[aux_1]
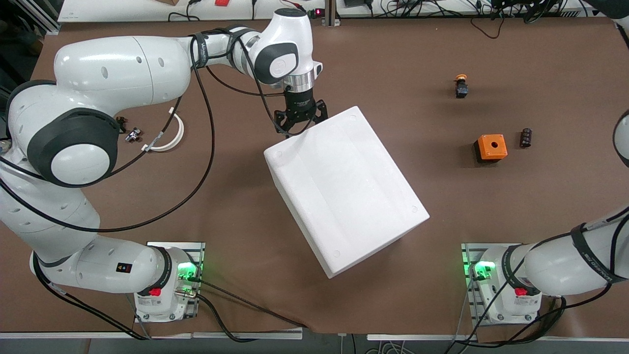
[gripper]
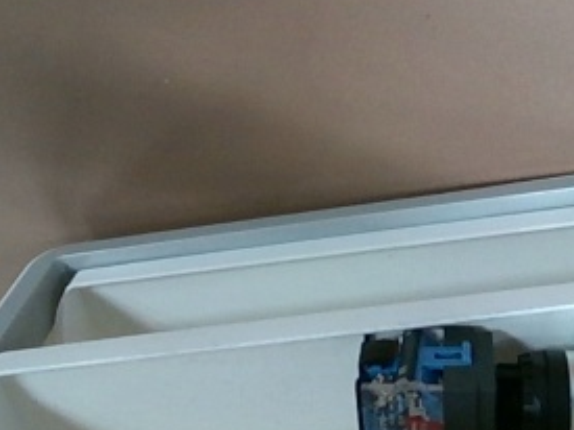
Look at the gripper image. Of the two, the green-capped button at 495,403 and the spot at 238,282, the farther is the spot at 238,282.
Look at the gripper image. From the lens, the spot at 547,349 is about 9 in away.
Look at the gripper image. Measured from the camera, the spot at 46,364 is 10 in away.
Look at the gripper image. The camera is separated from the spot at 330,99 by 12 in.
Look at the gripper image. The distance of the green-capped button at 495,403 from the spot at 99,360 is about 5 in.
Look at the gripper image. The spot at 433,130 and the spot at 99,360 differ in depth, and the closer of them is the spot at 99,360.
